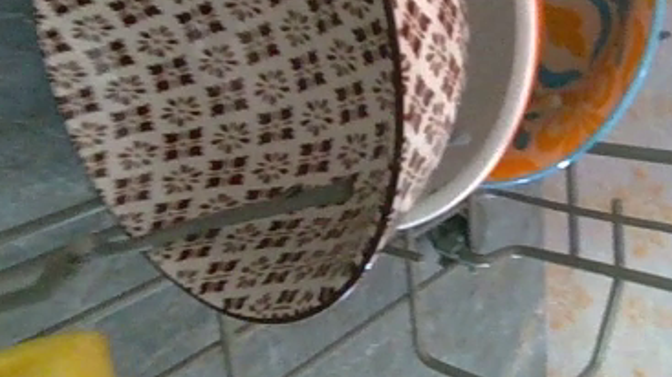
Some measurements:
(1) If the image were cropped to keep only x >= width / 2, would the part of the brown-patterned bowl @ <233, 15> be cut out?
Solution: Yes
(2) For the longest reach from an image edge to the brown-patterned bowl @ <233, 15>, should the arm enter from the left or right edge?
Solution: Right
(3) Which side of centre, right or left, is the only one the part of the white bowl @ <484, 15> is present in?
Solution: Right
